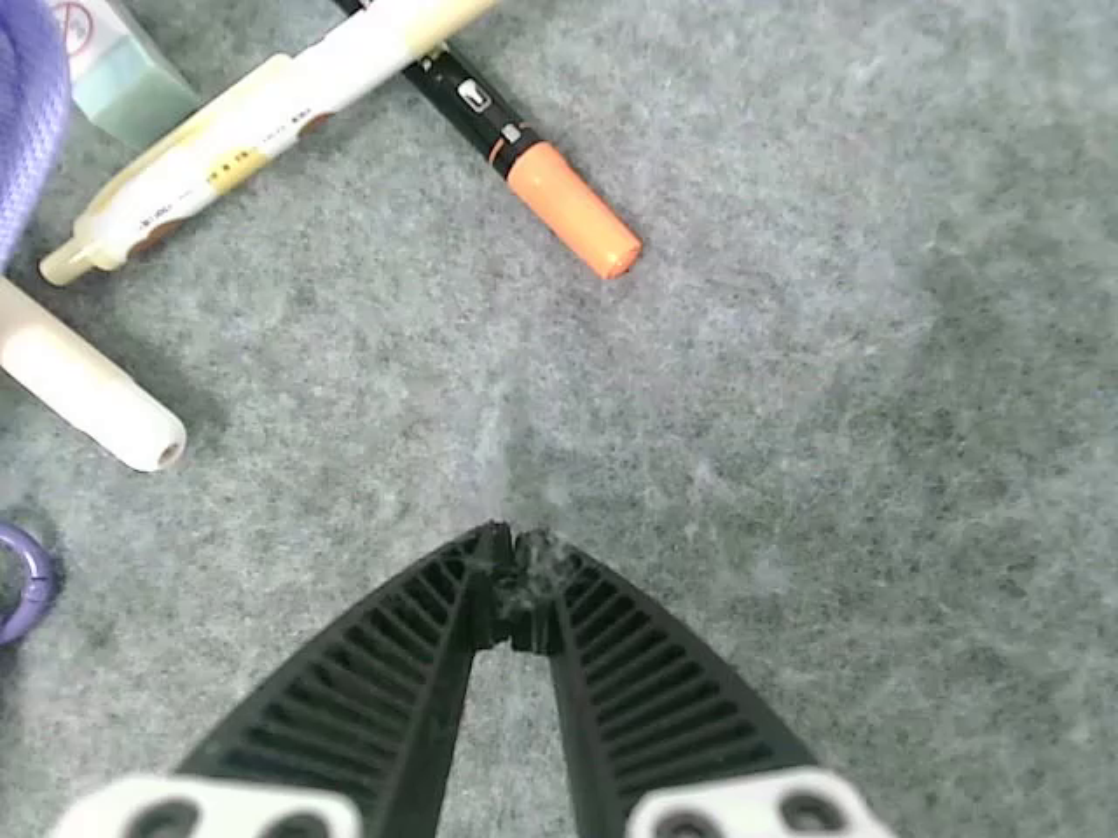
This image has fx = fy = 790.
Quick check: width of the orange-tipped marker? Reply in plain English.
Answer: About 1.0 centimetres across.
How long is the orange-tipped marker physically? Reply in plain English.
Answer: I'd put the orange-tipped marker at 2.8 centimetres.
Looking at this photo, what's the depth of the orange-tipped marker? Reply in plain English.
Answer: The camera is 14.1 centimetres from the orange-tipped marker.
